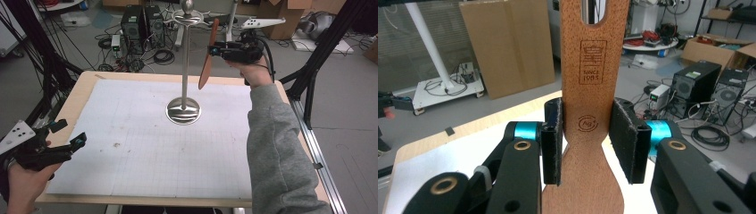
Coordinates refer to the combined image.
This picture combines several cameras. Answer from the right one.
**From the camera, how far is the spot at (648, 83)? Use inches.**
80.8 inches

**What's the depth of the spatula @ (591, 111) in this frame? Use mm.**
95 millimetres

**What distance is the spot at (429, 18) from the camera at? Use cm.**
203.4 centimetres

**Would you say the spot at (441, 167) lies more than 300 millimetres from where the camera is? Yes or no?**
yes

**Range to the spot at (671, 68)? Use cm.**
228.1 centimetres

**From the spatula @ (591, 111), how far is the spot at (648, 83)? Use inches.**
84.7 inches

